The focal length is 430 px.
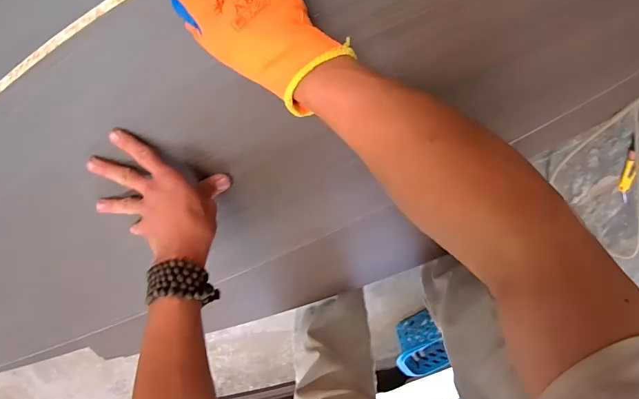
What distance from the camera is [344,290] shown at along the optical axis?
0.733 m

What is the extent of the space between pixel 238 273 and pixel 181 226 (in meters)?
0.196

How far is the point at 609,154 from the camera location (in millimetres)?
984

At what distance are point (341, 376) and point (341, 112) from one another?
0.399m

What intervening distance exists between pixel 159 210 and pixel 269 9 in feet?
0.791

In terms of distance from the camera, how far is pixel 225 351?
3.666ft

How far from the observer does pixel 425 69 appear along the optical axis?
1.558 feet

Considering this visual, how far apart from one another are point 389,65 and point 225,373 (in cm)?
105.3

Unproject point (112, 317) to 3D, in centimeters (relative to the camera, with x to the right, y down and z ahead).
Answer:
(-33.3, 19.6, 60.8)

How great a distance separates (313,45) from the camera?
13.41 inches

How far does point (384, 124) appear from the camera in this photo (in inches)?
11.42

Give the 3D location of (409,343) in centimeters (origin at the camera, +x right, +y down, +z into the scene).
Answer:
(24.4, 40.6, 112.1)

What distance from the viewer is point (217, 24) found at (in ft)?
1.101

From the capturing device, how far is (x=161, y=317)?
0.361 metres

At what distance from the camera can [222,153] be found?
0.505m

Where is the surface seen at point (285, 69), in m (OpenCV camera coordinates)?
(-0.030, -0.112, 0.354)
